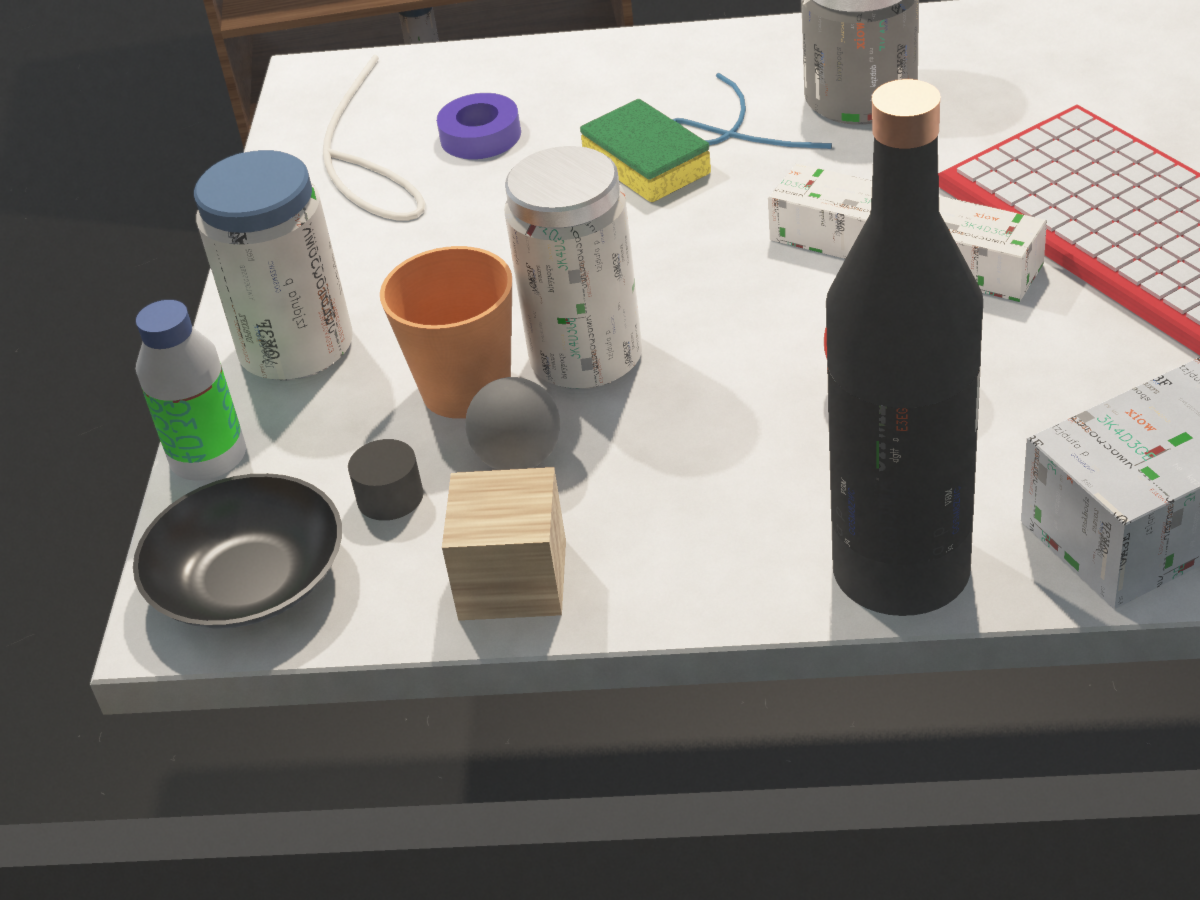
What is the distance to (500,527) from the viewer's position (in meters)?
1.00

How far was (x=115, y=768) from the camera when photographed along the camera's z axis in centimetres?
184.7

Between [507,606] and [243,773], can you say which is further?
[243,773]

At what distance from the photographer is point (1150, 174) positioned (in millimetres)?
1243

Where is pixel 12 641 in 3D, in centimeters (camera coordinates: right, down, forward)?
(-63.1, 20.6, 199.1)

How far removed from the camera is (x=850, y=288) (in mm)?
883

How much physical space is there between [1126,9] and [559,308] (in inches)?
23.35

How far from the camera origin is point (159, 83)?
9.302 ft

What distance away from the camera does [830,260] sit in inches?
48.73

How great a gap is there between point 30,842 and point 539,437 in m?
0.44

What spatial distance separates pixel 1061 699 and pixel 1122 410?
841 mm

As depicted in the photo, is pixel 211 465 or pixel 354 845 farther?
pixel 211 465

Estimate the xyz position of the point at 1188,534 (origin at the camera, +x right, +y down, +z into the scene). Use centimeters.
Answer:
(31.1, 4.5, 97.9)

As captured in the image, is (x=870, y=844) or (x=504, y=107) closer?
(x=870, y=844)

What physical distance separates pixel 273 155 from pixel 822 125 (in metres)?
0.42

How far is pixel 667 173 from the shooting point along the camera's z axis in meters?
1.30

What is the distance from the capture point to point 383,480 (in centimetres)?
107.9
